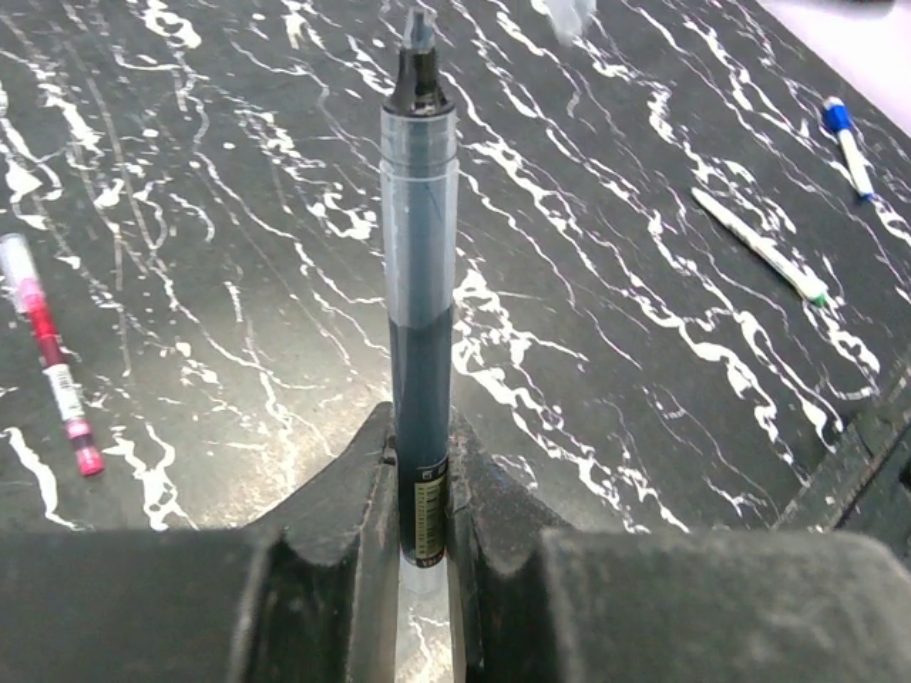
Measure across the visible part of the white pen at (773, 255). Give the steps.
Physical size ≈ 13.3 cm
Edge pixels: (698, 188), (826, 302)
Apparent size = √((826 − 698)² + (302 − 188)²) = 171 px
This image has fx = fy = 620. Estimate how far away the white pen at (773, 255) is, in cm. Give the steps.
Distance from the camera = focal length × physical size / apparent size = 620 × 13.3 / 171 = 48.2 cm
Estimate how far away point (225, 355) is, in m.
0.346
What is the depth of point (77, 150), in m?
0.375
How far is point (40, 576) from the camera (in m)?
0.032
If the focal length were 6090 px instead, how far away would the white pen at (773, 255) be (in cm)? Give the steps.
Distance from the camera = focal length × physical size / apparent size = 6090 × 13.3 / 171 = 473.7 cm
